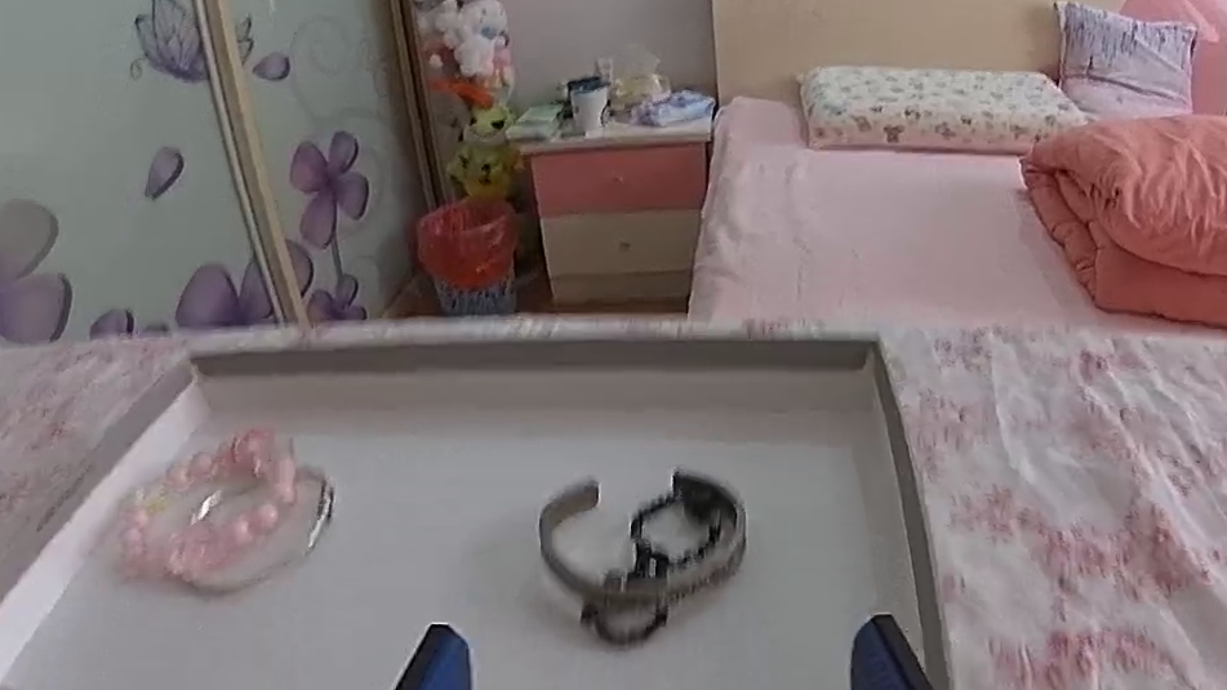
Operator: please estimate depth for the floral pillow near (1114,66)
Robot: 1.658 m
